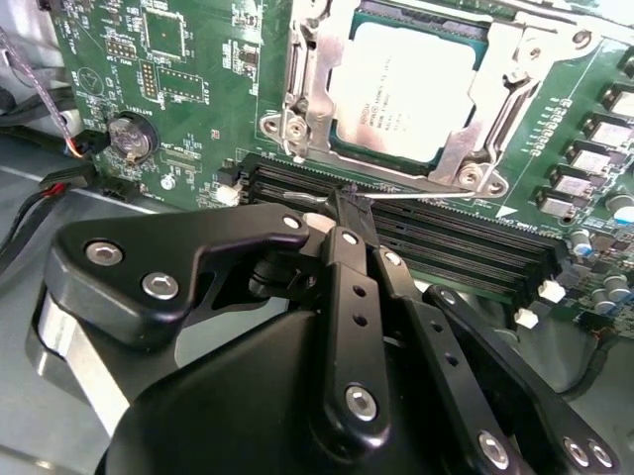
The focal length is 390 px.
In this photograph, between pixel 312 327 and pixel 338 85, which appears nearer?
pixel 312 327

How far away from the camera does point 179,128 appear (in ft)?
0.578

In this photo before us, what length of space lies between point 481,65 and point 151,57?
0.410 ft

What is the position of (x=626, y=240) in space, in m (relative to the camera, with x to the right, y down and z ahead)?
(0.124, 0.002, 0.155)

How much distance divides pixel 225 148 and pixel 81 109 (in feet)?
0.241

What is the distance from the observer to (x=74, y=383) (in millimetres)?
76

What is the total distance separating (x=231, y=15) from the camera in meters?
0.138

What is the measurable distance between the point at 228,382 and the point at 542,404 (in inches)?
2.65

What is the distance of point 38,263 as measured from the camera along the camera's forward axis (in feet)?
0.574

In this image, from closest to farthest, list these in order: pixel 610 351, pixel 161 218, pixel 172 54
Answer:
pixel 161 218 → pixel 172 54 → pixel 610 351

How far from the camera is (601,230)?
0.509 feet

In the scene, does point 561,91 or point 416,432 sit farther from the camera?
point 561,91

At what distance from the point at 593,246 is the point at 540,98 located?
7.2 cm

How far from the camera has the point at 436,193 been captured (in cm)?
15.9

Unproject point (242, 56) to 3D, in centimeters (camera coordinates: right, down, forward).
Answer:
(-2.8, -6.7, 14.7)

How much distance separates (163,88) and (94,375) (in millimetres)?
133

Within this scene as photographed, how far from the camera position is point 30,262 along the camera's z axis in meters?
0.174

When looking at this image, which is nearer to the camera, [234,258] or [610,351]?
[234,258]

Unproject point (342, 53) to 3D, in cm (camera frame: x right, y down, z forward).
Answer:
(0.9, -6.0, 12.9)

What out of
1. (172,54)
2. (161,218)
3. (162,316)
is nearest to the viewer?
(162,316)

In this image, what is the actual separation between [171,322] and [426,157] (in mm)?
111

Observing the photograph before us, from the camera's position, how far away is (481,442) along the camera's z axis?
66 mm

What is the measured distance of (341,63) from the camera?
131 millimetres
